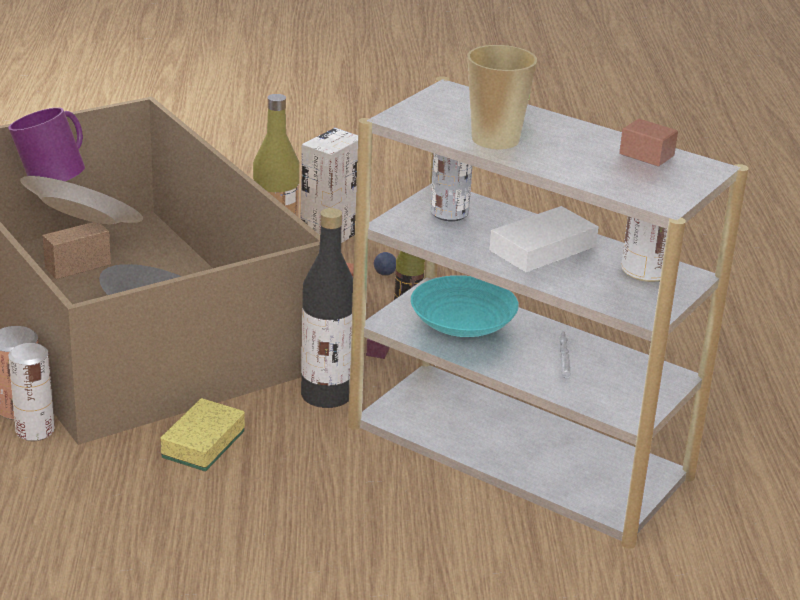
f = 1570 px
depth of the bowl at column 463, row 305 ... 2.22 meters.
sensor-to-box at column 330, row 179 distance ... 2.64 meters.
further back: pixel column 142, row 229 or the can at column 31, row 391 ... Pixel column 142, row 229.
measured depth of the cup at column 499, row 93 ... 1.91 meters.
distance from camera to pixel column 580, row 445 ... 2.22 meters.
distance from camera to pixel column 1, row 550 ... 1.98 meters.
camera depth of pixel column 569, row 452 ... 2.20 meters.
